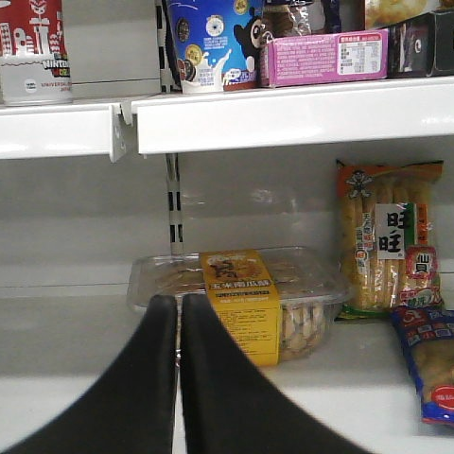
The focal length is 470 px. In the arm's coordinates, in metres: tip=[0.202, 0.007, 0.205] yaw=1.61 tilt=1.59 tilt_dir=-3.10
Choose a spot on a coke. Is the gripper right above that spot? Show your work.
Coke: at (31, 48)
Going straight down, the gripper lands: below the picture
Gap right in the picture: about -0.099 m
Gap up in the picture: about 0.252 m
Picture right, in the arm's axes = (cos(yaw), sin(yaw)) = (cos(1.61), sin(1.61)) = (-0.039, 0.999)
Picture up, in the arm's axes = (-sin(yaw), cos(yaw)) = (-0.999, -0.039)
Move = gap right * picture right + gap up * picture up = -0.099 * (-0.039, 0.999) + 0.252 * (-0.999, -0.039) = (-0.248, -0.109) m
New position = tip + move = (0.202, 0.007) + (-0.248, -0.109) = (-0.046, -0.102) m
Distance to move = sqrt((-0.248)^2 + (-0.109)^2) = 0.271 m
Lined up (within 0.02 m)? 0.271 >= 0.02, so no
